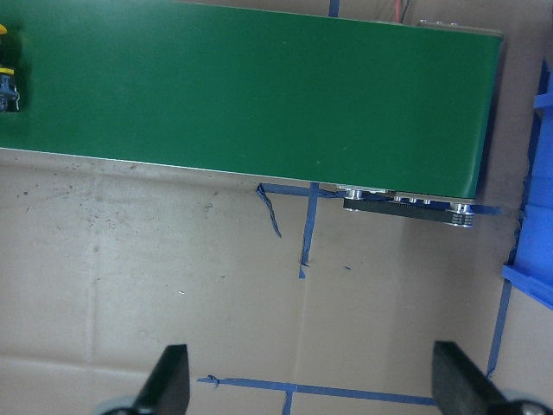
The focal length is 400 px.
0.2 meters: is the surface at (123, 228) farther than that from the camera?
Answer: Yep
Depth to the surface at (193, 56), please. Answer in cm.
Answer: Approximately 37.3 centimeters
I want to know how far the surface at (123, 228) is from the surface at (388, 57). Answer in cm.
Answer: Approximately 34.2 centimeters
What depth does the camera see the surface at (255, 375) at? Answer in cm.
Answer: Approximately 48.8 centimeters
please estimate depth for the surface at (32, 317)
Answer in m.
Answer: Approximately 0.483 meters
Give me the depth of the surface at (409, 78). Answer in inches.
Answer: Approximately 14.6 inches
